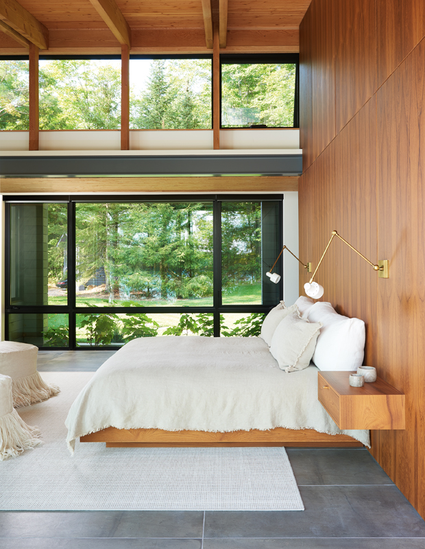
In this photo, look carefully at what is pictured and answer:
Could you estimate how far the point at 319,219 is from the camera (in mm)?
4129

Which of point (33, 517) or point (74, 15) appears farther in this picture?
point (74, 15)

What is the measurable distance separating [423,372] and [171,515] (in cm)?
144

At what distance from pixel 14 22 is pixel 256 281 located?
4.27 meters

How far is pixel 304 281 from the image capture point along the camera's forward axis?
5.00 meters

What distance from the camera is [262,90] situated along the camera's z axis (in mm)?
5289

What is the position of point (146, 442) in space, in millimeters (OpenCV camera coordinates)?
(-442, 1119, 2703)

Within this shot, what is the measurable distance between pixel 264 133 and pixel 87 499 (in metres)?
4.47

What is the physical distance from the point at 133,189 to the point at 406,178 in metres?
4.20

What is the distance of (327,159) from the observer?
376 cm

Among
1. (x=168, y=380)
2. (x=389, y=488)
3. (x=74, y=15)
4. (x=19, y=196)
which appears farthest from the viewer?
(x=19, y=196)

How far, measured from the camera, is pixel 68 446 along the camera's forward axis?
2566mm

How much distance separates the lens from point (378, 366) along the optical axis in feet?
8.27

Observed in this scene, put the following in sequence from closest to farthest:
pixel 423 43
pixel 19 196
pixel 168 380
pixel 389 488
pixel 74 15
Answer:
pixel 423 43
pixel 389 488
pixel 168 380
pixel 74 15
pixel 19 196

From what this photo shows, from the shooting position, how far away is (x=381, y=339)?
248 centimetres

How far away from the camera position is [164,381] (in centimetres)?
267

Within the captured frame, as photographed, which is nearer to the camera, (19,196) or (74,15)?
(74,15)

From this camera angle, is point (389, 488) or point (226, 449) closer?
point (389, 488)

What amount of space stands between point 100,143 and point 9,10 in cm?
162

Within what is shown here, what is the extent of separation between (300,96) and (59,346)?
15.7 ft

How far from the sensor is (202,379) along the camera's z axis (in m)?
2.68

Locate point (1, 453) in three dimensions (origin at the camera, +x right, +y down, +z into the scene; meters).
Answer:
(-1.38, 1.18, 2.66)

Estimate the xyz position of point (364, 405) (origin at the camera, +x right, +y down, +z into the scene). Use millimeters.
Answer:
(786, 679, 2096)
